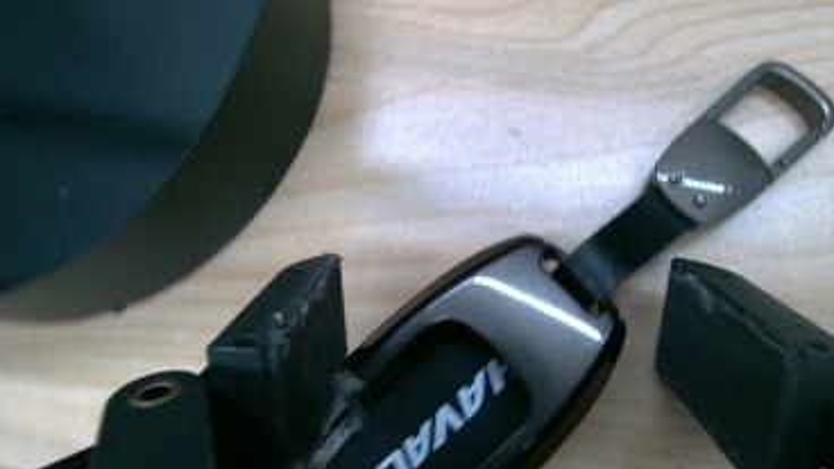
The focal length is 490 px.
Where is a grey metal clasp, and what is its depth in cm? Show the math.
Location: (710, 175)
Endpoints: (710, 106), (774, 177)
Size in the image = sqrt((774 - 710)**2 + (177 - 106)**2) = 96 px
True size ~ 2.1 cm
Depth = focal length * true size / size in the image = 490 * 2.1 / 96 = 10.7 cm
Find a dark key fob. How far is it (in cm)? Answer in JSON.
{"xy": [483, 368], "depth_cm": 9.2}
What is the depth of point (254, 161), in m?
0.113
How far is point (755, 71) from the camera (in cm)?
11.1
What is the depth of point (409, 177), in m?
0.121
